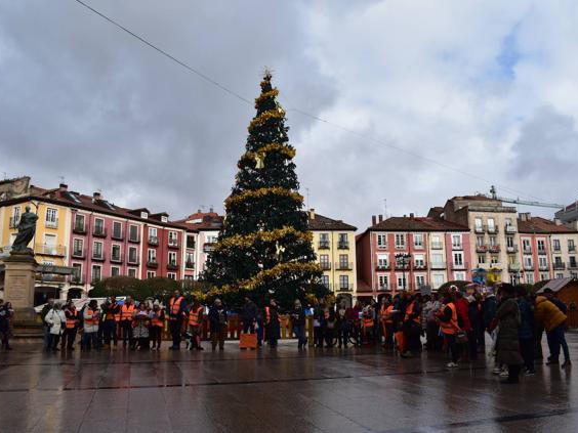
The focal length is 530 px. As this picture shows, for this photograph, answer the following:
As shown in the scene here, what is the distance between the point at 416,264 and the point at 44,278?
147 feet

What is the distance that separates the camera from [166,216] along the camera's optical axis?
233 ft

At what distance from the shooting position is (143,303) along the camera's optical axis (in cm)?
1758

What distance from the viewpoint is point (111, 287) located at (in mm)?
52635

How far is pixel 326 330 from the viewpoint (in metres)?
17.9

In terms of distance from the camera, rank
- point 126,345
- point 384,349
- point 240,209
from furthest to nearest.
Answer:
1. point 240,209
2. point 126,345
3. point 384,349

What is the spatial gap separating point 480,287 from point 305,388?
637 inches

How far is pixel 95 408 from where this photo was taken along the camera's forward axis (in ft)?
21.8

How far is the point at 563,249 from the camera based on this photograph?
75919 millimetres

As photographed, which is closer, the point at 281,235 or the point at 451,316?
the point at 451,316

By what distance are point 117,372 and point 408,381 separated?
225 inches

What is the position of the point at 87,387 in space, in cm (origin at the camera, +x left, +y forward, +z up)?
(318, 852, -271)

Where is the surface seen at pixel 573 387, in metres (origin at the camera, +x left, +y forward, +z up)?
(-4.34, 8.05, -2.61)

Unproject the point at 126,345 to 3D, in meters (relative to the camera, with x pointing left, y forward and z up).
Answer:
(5.82, 19.28, -4.63)

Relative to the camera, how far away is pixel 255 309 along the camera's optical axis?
18172mm

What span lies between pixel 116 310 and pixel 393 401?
13176 mm

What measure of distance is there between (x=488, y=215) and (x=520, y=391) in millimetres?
71049

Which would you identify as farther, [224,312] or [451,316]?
[224,312]

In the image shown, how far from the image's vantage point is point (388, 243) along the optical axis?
71.0m

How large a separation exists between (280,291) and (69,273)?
39.5 m

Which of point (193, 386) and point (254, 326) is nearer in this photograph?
point (193, 386)

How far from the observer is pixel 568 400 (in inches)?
273

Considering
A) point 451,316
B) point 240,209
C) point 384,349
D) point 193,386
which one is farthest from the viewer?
point 240,209
